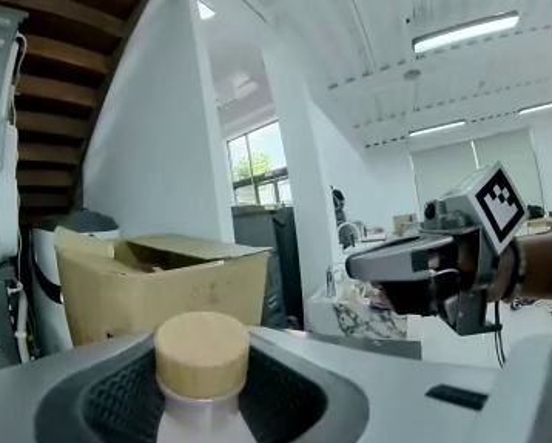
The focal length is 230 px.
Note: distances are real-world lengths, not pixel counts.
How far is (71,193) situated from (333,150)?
6.51 metres

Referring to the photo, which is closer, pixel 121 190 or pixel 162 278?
pixel 162 278

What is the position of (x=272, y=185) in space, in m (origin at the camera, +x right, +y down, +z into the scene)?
(-0.082, -0.924, 6.174)

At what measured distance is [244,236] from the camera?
1.30 meters

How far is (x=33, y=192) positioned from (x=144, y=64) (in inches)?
59.54

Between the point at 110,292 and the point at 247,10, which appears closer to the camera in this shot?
the point at 110,292

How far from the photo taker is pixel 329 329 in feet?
3.74

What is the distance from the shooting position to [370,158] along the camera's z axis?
20.892 feet

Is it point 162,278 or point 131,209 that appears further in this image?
point 131,209

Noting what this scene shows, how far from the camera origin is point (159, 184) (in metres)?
1.18

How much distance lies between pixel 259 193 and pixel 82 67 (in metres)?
5.41

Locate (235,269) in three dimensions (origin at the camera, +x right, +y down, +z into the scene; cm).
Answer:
(-11.2, 13.8, 65.8)

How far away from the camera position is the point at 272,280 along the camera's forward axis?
5.036 ft

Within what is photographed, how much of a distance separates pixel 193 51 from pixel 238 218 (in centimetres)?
94.7

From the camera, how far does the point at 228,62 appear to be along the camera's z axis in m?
3.06

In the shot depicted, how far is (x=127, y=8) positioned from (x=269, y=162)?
522.0 centimetres

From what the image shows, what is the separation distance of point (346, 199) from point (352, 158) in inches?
45.11

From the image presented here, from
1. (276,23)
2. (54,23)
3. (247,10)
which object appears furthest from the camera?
(276,23)

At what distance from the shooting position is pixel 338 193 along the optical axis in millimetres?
5906

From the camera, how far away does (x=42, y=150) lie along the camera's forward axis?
1.14 m

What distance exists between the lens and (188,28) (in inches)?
40.39

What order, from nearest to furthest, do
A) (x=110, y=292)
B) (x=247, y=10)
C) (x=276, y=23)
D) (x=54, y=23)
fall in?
(x=110, y=292) → (x=54, y=23) → (x=247, y=10) → (x=276, y=23)

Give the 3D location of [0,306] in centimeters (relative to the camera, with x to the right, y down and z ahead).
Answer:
(-63.1, 22.2, 28.1)
